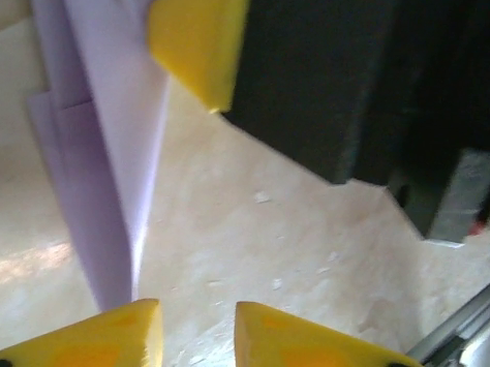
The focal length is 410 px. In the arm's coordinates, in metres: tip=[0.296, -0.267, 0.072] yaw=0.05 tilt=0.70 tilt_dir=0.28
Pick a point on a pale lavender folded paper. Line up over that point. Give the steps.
Pale lavender folded paper: at (104, 127)
Where the gripper would land: (90, 233)
Offset right in the image: about 0.008 m
Offset up in the image: about 0.036 m
Image right, in the arm's axes = (cos(yaw), sin(yaw)) = (cos(0.05), sin(0.05)) = (0.999, 0.050)
Image up, in the arm's axes = (-sin(yaw), cos(yaw)) = (-0.050, 0.999)
Move = offset right * image right + offset up * image up = 0.008 * (0.999, 0.050) + 0.036 * (-0.050, 0.999) = (0.006, 0.036) m
New position = tip + move = (0.296, -0.267) + (0.006, 0.036) = (0.302, -0.231) m
Distance to move = sqrt(0.006^2 + 0.036^2) = 0.036 m
Already lined up (within 0.02 m)? 0.036 >= 0.02, so no
